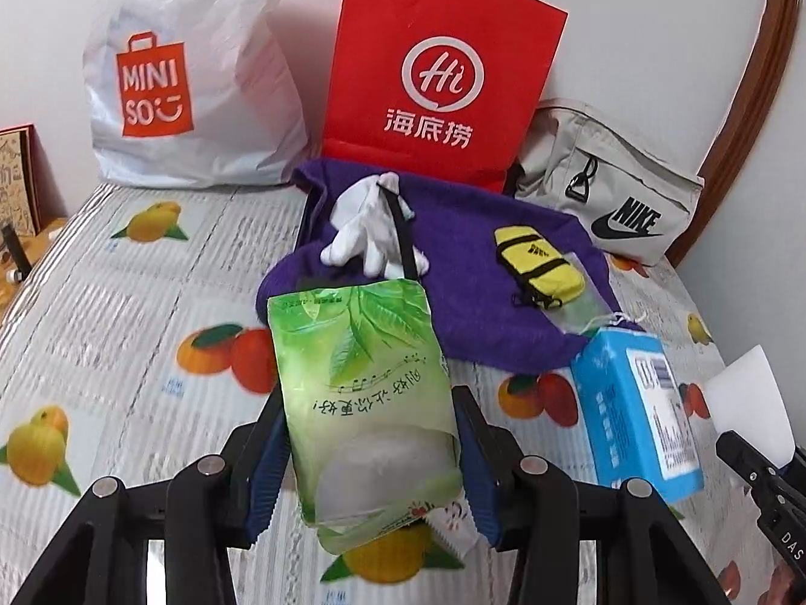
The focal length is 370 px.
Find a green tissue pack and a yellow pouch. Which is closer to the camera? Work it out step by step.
Green tissue pack: at (365, 385), depth ≈ 10.4 cm
Yellow pouch: at (547, 279), depth ≈ 33.0 cm
Compare the depths: 10.4 < 33.0
Closer to the camera: green tissue pack
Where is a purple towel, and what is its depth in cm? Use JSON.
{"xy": [479, 322], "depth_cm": 27.3}
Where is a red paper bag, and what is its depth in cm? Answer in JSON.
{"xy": [442, 57], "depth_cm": 31.4}
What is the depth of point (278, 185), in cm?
39.9
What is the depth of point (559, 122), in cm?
38.1
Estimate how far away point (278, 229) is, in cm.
35.3
